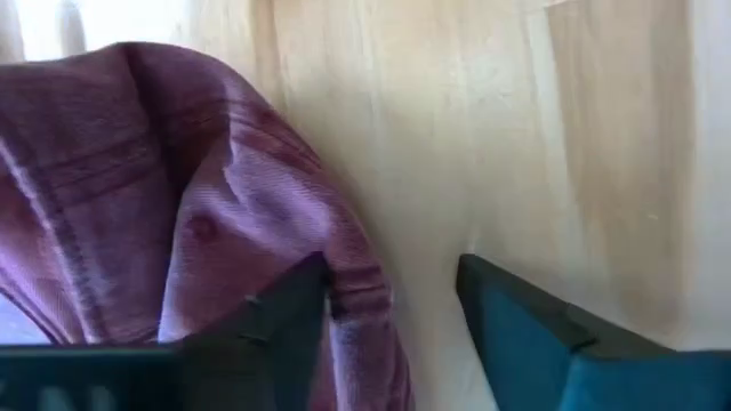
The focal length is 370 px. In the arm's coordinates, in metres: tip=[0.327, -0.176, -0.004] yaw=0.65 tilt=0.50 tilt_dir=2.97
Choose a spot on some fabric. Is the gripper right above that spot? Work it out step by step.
Fabric: pixel (171, 198)
Where the gripper would land: (402, 272)
Error right in the image ≈ -0.064 m
Error up in the image ≈ 0.023 m
Image right, in the arm's axes = (cos(yaw), sin(yaw)) = (cos(0.65), sin(0.65)) = (0.796, 0.605)
Image up, in the arm's axes = (-sin(yaw), cos(yaw)) = (-0.605, 0.796)
Move = error right · image right + error up · image up = -0.064 · (0.796, 0.605) + 0.023 · (-0.605, 0.796) = (-0.065, -0.020) m
Target = tip + move = (0.327, -0.176) + (-0.065, -0.020) = (0.262, -0.196) m
Distance to move = √((-0.065)² + (-0.020)²) = 0.068 m
Lined up (within 0.02 m)? 0.068 ≥ 0.02, so no
